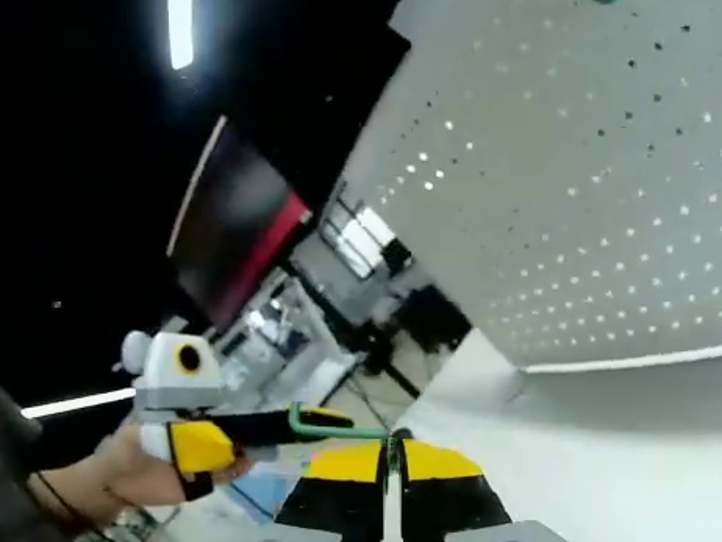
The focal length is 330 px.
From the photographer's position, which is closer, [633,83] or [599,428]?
[633,83]

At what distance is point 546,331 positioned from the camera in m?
0.335

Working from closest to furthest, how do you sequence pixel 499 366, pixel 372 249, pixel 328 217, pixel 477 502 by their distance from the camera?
pixel 477 502, pixel 499 366, pixel 372 249, pixel 328 217

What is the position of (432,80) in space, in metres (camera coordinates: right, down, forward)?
(0.055, -0.160, 0.239)

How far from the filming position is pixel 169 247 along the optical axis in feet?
3.156

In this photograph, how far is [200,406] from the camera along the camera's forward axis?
0.764 ft

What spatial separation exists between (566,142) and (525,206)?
0.076 m

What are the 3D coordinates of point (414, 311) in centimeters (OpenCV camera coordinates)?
(45.2, 34.2, 275.1)

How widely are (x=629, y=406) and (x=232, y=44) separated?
272.0 centimetres

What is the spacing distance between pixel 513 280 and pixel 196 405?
1.075 feet

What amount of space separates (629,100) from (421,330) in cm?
273.4

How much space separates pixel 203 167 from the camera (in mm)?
768

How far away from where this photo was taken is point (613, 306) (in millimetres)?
240

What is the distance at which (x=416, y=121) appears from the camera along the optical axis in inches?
11.17

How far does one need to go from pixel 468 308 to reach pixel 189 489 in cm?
39.0

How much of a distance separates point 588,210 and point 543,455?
24.9 centimetres

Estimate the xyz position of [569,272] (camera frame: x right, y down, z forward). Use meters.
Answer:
(0.190, -0.001, 0.261)

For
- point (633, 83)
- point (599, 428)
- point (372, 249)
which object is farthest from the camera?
point (372, 249)

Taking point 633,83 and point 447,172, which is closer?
point 633,83

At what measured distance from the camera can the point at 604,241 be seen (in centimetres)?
21.4

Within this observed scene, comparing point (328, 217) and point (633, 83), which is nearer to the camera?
point (633, 83)

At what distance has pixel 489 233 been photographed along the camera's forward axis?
309 millimetres

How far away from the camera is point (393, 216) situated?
411 millimetres
